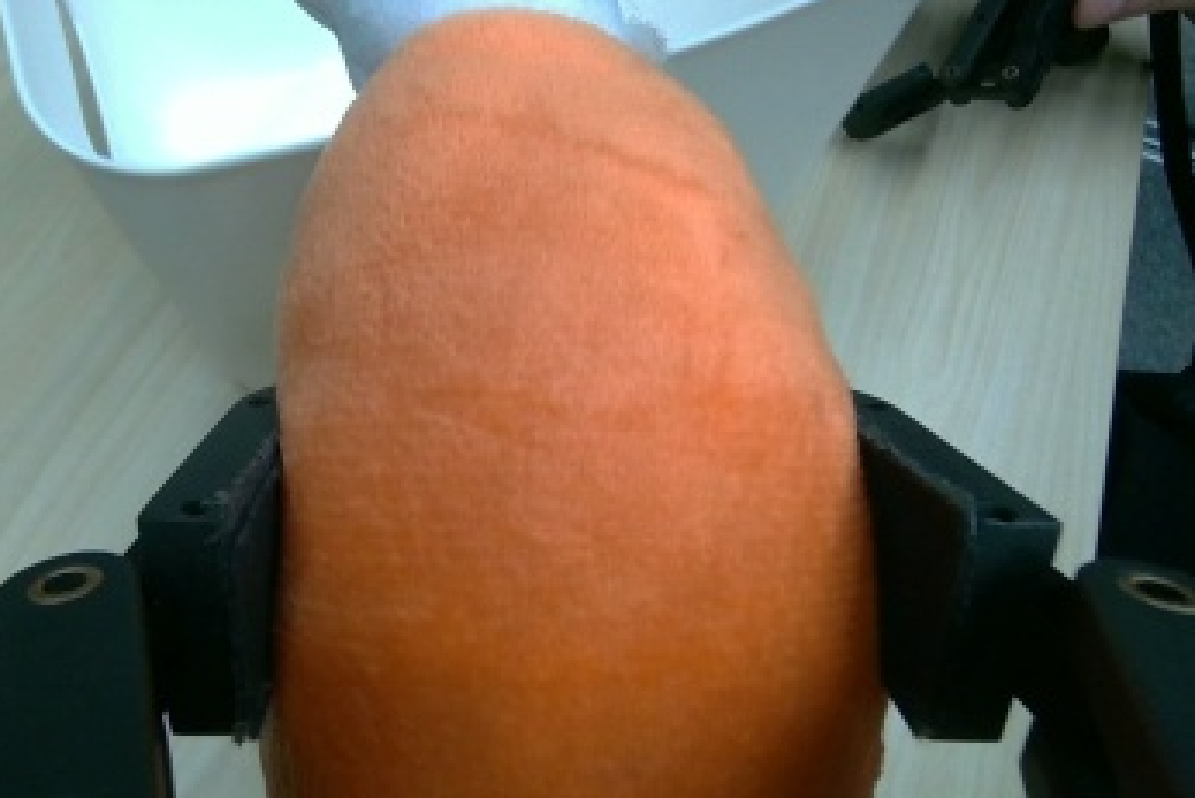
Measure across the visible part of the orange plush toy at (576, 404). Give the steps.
True size ≈ 6.1 cm
Endpoints: (281, 404), (851, 404)
Size in the image = 851 − 281 = 570 px
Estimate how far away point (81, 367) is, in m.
0.30
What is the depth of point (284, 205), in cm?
17.3
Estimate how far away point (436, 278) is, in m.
0.07
